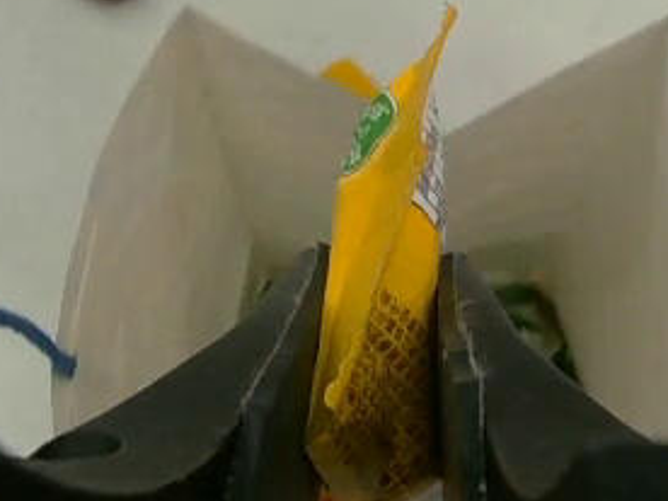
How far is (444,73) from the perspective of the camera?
1.798ft

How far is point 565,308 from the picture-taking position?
0.403 meters

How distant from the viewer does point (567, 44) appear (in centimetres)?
55.1

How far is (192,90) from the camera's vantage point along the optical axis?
10.05 inches

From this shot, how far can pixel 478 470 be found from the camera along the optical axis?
3.26 inches

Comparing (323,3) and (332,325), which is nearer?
(332,325)

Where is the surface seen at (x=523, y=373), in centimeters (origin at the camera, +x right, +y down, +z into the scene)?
(1.9, 1.2, 9.5)

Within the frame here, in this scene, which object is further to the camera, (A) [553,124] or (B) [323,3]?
(B) [323,3]

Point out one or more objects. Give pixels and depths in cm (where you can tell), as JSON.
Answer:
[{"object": "green packet", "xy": [531, 323]}, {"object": "pack", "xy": [386, 209], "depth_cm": 12.0}]

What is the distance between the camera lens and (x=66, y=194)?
1.744 feet

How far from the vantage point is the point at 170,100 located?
250 mm

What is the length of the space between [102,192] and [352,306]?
0.135 meters

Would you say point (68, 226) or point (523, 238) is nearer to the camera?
point (523, 238)

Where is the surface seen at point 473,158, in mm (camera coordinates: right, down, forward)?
(42, -28, 281)

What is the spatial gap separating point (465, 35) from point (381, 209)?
457 mm

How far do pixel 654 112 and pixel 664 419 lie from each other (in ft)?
0.269

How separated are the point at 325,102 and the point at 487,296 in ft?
0.459

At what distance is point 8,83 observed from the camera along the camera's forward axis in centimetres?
55.1
